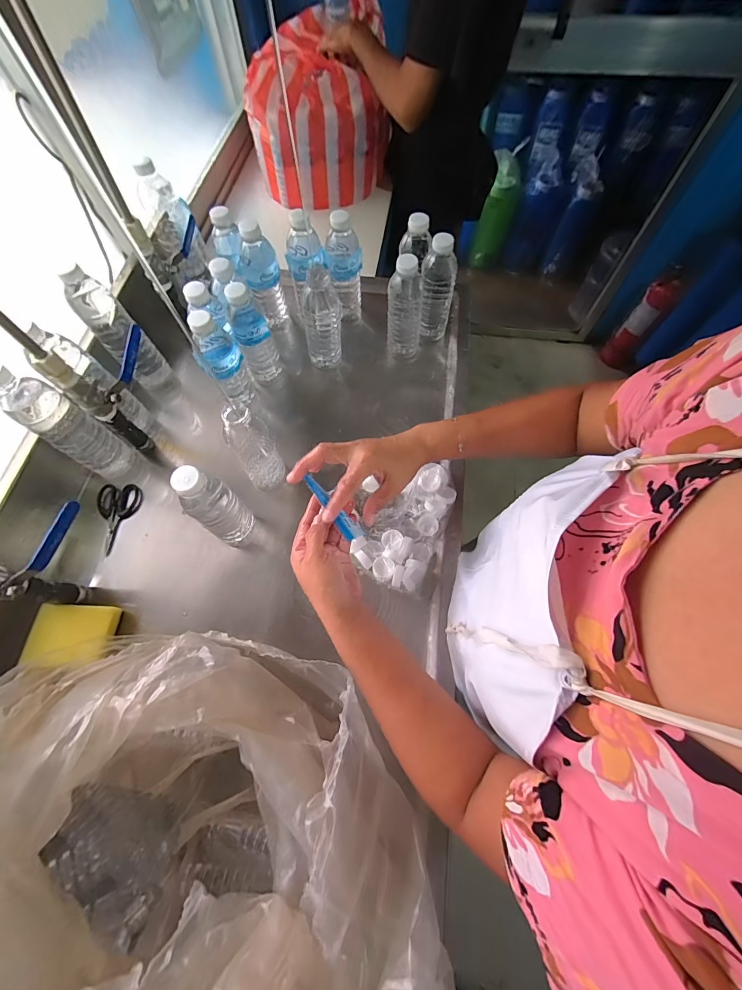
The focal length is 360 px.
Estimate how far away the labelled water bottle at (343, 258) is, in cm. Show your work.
Edge pixels: (336, 209), (354, 321)
Physical span across the line of sight ≈ 20.2 cm
Span in the image = √((354 − 336)² + (321 − 209)²) = 113 px
Distance from the camera = focal length × physical span / span in the image = 360 × 20.2 / 113 = 64.4 cm
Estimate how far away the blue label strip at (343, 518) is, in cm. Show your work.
Edge pixels: (307, 473), (357, 538)
Physical span across the line of sight ≈ 9.1 cm
Span in the image = √((357 − 307)² + (538 − 473)²) = 82 px
Distance from the camera = focal length × physical span / span in the image = 360 × 9.1 / 82 = 40.0 cm
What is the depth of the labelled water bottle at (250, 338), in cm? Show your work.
Edge pixels: (228, 284), (275, 379)
Physical span across the line of sight ≈ 17.4 cm
Span in the image = √((275 − 228)² + (379 − 284)²) = 106 px
Distance from the camera = focal length × physical span / span in the image = 360 × 17.4 / 106 = 59.1 cm
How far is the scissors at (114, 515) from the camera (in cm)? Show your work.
Edge pixels: (143, 494), (104, 554)
Physical span across the line of sight ≈ 11.1 cm
Span in the image = √((143 − 104)² + (554 − 494)²) = 72 px
Distance from the camera = focal length × physical span / span in the image = 360 × 11.1 / 72 = 55.5 cm
